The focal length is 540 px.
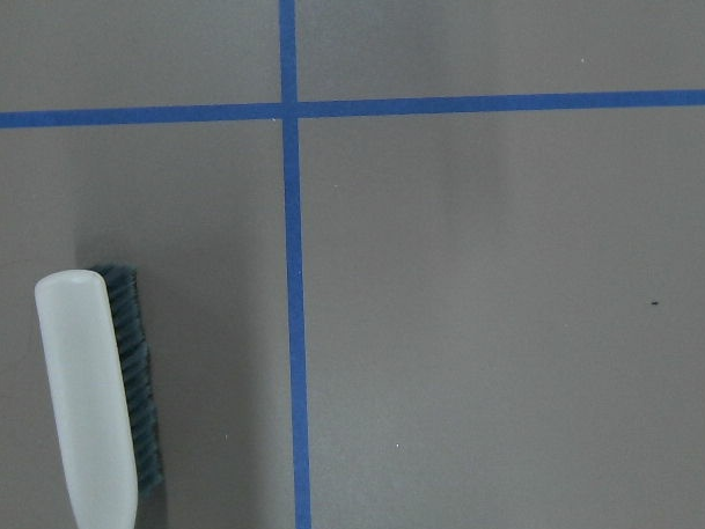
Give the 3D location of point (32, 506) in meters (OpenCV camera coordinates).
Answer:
(-0.207, 0.157, 0.343)

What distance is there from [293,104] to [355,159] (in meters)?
0.05

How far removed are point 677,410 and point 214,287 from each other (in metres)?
0.31

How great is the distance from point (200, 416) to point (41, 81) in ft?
0.77

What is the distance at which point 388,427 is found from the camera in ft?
1.12

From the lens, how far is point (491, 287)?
0.34 metres

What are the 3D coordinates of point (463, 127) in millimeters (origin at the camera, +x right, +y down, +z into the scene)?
(70, -86, 339)

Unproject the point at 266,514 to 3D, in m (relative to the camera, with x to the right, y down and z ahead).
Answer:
(-0.055, 0.161, 0.343)

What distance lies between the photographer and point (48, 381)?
1.120ft

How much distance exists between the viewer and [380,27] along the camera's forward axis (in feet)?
1.10

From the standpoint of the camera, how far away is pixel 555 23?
1.108ft

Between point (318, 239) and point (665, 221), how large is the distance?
0.22m

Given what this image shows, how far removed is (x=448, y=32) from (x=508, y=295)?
170mm

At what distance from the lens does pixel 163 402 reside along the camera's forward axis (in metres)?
0.34

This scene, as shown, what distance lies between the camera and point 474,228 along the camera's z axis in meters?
0.34

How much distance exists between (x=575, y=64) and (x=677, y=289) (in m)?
0.16

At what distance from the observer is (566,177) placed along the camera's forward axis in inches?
13.39

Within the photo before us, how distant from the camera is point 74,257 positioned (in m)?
0.34
